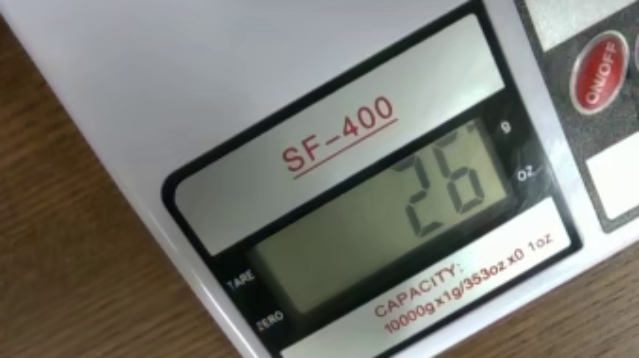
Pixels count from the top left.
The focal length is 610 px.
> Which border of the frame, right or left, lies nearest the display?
right
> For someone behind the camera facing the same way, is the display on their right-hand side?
yes
